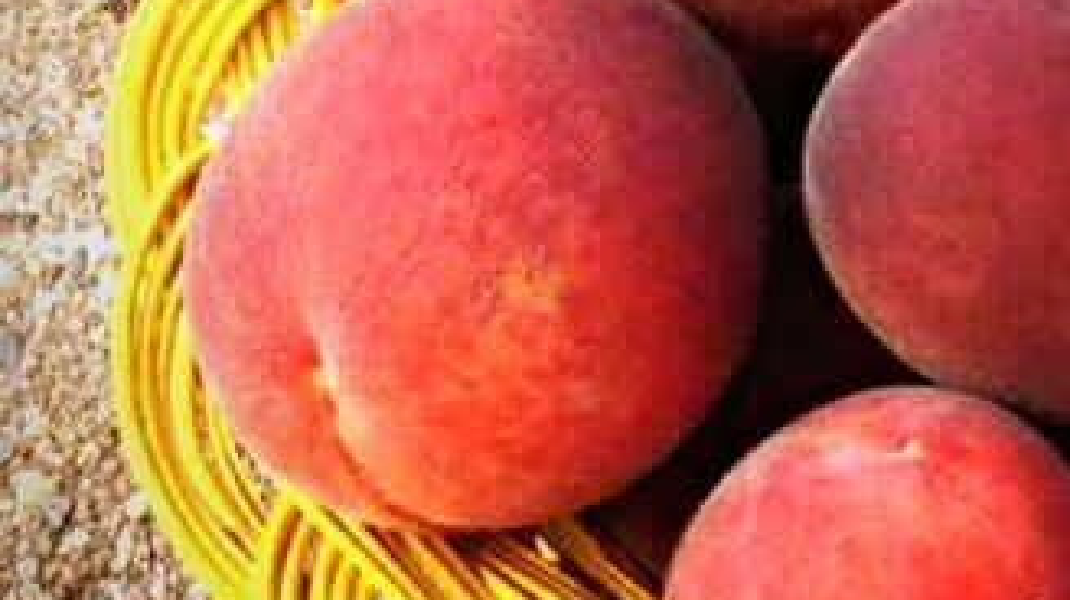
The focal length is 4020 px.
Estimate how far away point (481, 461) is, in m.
0.497
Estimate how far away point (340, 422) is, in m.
0.497
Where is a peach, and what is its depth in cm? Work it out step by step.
Location: (477, 242)
Edges: (256, 451), (706, 34)
Span in the image = √((706 − 256)² + (451 − 34)²) = 614 px
Actual span ≈ 7.6 cm
Distance from the camera = focal length × actual span ÷ span in the image = 4020 × 7.6 ÷ 614 = 49.8 cm
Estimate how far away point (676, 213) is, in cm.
50.2
